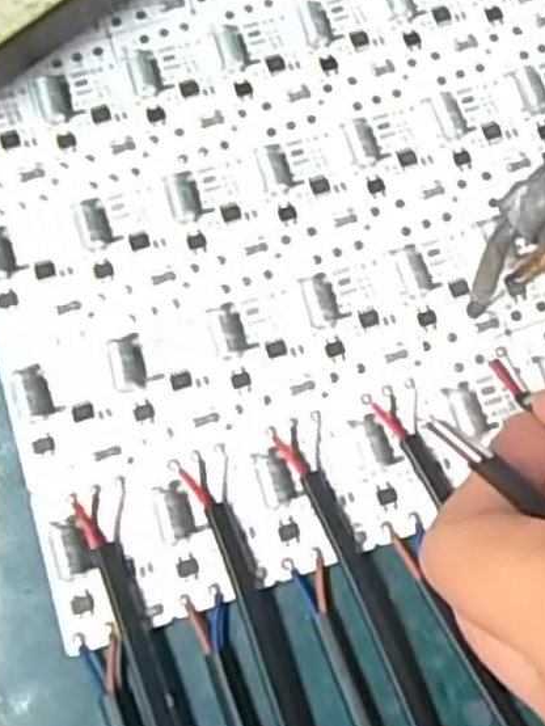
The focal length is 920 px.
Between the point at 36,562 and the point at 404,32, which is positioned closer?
the point at 36,562

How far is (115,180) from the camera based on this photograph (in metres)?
0.255

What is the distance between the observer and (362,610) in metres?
0.225

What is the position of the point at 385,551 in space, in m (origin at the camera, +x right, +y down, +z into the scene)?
(0.028, 0.046, 0.227)

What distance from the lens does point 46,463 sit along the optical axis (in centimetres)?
23.8

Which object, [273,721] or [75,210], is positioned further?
[75,210]

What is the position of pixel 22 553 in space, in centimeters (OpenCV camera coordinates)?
(-6.0, 4.6, 23.6)

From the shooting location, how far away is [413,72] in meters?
0.257

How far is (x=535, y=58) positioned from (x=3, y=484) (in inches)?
7.33

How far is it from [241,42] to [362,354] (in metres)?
0.099

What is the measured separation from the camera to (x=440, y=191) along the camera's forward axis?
24.8cm

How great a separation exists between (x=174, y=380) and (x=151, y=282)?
0.028 m

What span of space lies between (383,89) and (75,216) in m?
0.093

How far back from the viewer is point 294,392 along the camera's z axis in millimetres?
238

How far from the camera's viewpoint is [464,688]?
0.218m

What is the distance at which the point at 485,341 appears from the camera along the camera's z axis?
9.36 inches

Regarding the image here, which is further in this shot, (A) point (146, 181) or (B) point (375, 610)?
(A) point (146, 181)

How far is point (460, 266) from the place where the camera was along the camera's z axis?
0.243 metres

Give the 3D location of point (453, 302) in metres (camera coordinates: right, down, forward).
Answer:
(0.048, -0.016, 0.240)

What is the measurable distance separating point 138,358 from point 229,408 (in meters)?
0.027

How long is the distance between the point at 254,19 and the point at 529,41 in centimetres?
8.1
